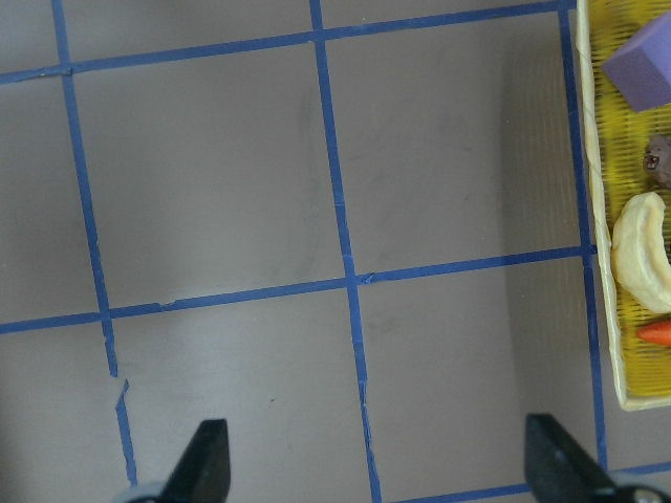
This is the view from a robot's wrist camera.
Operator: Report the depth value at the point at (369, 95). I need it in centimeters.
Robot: about 46.8 cm
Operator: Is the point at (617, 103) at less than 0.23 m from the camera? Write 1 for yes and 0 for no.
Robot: 0
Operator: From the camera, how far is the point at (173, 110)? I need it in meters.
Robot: about 0.465 m
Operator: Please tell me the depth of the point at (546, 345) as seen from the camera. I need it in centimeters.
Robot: about 49.6 cm
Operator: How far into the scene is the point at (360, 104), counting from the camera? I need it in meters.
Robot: about 0.469 m
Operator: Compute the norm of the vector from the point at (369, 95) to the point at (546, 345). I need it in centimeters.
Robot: about 30.7 cm
